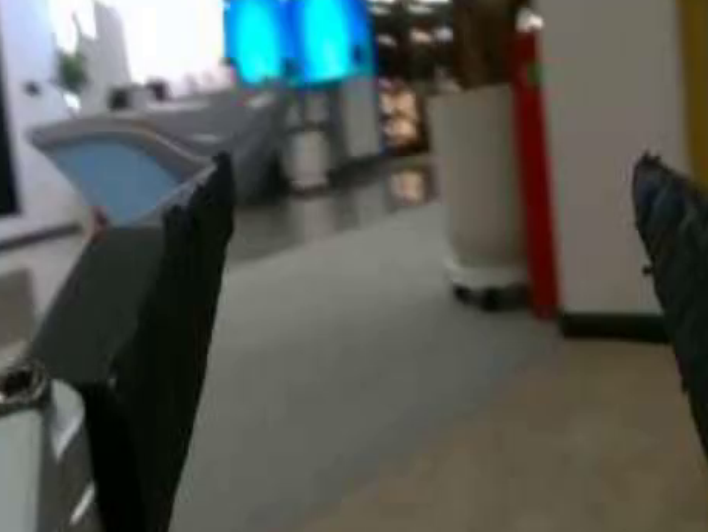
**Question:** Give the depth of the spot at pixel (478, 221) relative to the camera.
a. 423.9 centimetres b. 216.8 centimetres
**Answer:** b.

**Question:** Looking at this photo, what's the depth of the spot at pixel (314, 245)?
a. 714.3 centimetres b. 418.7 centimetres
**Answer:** b.

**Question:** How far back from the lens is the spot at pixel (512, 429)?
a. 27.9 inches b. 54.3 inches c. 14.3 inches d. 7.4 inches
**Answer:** b.

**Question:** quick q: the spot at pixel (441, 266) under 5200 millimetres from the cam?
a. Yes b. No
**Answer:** a.

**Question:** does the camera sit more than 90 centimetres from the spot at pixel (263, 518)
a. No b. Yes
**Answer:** b.

